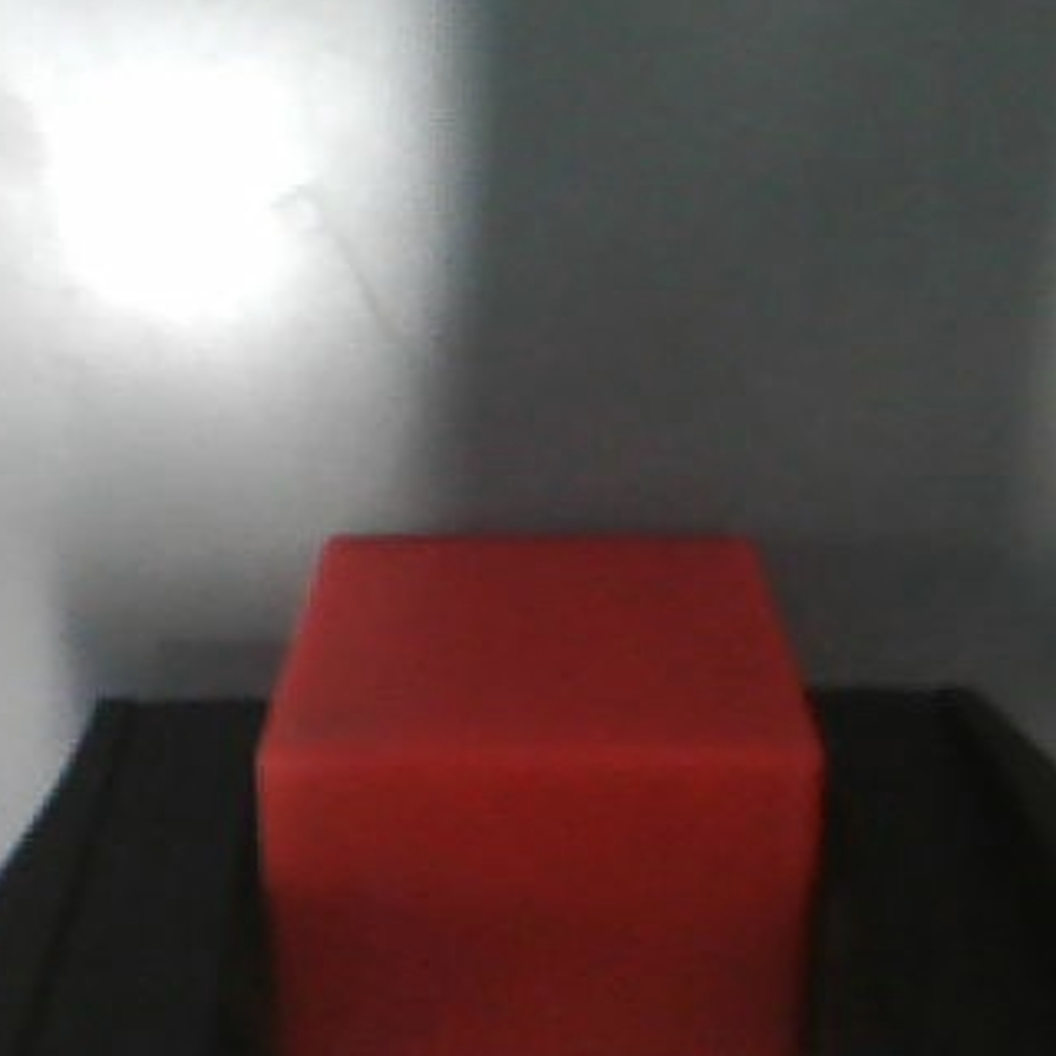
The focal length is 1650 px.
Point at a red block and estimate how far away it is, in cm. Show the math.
Position in the image: (539, 770)
Edges: (265, 874), (813, 874)
Span in pixels = 813 - 265 = 548 px
Actual span ~ 3.4 cm
Depth = focal length * actual span / span in pixels = 1650 * 3.4 / 548 = 10.2 cm
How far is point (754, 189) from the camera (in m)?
0.126
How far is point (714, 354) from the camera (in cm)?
13.0
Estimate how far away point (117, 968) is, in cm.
8.7
